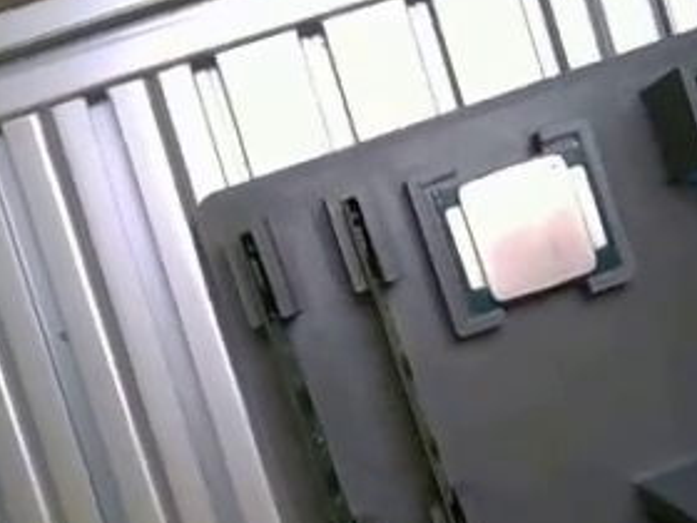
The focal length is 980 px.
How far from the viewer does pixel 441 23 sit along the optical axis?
35.8 centimetres

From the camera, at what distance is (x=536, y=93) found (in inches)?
13.75

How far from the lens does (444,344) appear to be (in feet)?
1.12

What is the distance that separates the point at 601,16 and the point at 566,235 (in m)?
0.09

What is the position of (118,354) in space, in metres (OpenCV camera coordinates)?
(-0.083, 0.034, 0.352)

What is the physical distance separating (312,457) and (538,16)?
6.97 inches

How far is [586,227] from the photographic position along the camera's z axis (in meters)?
0.33

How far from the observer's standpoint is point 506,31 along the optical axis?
35.8 cm

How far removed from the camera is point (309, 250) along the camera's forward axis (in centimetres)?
34.4

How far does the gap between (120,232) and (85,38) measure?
7.3 centimetres

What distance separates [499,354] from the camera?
34.2 cm

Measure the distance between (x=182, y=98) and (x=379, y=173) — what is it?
0.249 feet

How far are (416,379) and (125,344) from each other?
105 mm

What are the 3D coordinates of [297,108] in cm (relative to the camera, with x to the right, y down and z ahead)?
(-1.8, -5.4, 35.6)

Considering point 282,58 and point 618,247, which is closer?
point 618,247

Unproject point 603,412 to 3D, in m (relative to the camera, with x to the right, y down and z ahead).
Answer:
(0.089, 0.053, 0.341)

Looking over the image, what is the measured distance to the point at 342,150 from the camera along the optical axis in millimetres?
348

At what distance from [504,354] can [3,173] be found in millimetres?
192

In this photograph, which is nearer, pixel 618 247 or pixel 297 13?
pixel 618 247

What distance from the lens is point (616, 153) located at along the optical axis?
1.139ft
